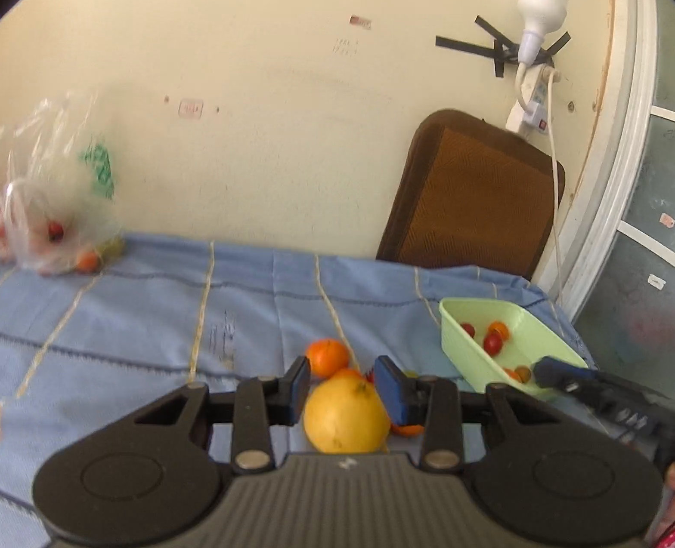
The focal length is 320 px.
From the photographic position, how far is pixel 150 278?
0.360 metres

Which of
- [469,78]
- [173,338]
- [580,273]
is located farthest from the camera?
[580,273]

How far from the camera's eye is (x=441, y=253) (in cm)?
54.1

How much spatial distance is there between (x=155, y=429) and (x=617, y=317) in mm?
728

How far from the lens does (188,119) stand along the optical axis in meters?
0.371

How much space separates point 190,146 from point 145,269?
0.179 metres

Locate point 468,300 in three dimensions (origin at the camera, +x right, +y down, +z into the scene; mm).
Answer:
(172, 33, 397)

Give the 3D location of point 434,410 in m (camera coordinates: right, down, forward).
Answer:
(0.026, 0.037, 0.079)

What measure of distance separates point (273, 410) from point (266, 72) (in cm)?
42.4

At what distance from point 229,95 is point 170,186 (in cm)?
15.4

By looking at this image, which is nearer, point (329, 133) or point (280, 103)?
point (280, 103)

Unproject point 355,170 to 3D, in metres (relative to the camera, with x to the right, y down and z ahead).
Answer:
(0.026, -0.154, 0.461)

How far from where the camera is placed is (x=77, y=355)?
21.2cm

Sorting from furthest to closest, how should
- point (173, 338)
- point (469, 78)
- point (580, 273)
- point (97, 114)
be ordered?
1. point (580, 273)
2. point (469, 78)
3. point (97, 114)
4. point (173, 338)

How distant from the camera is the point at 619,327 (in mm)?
452

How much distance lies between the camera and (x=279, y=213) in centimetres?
46.9

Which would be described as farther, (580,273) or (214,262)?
(580,273)

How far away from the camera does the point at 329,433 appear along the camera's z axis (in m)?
0.191

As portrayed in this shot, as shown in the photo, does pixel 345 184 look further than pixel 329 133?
Yes

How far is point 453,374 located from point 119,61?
60.3 cm

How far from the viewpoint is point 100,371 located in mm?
209

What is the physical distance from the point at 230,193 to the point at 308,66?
21.3 cm

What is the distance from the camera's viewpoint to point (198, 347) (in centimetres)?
27.6
